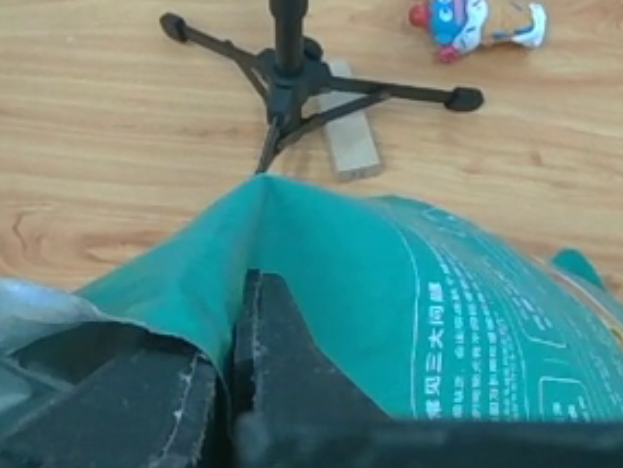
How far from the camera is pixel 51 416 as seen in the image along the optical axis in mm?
89

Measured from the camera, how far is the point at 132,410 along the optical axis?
0.296 ft

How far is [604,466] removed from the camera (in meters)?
0.035

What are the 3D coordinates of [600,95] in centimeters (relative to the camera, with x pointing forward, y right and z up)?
(56.5, 17.3, 8.4)

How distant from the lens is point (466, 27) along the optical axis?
548 millimetres

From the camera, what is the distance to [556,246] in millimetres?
520

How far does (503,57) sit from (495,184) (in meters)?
0.090

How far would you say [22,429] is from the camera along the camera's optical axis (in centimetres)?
8.6

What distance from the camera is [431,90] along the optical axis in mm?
538

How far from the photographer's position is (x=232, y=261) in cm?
14.3

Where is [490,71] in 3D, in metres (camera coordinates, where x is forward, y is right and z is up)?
(0.571, 0.109, 0.100)

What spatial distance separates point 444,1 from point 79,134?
23.1cm

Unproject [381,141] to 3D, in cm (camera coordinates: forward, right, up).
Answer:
(54.9, 4.0, 5.5)

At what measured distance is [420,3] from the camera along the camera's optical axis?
56.0cm
